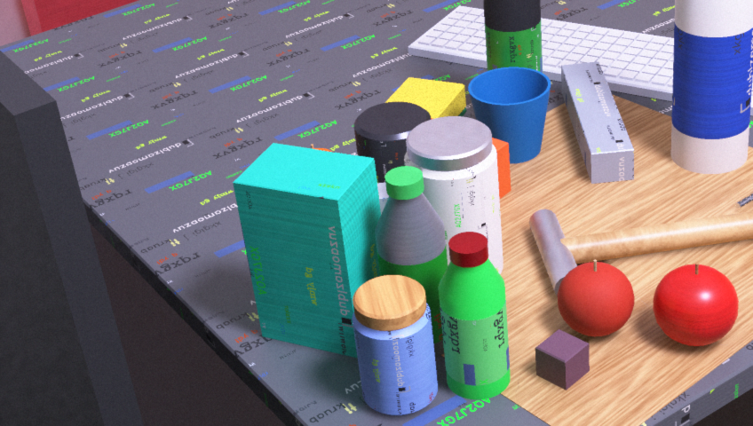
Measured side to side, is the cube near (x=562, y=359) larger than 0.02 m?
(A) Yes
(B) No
(A)

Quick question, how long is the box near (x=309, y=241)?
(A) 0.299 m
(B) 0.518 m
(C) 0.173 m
(C)

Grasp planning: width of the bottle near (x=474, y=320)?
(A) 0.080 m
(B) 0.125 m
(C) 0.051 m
(C)

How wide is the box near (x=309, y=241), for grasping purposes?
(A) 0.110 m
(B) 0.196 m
(A)

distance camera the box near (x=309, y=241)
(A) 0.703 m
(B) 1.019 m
(B)

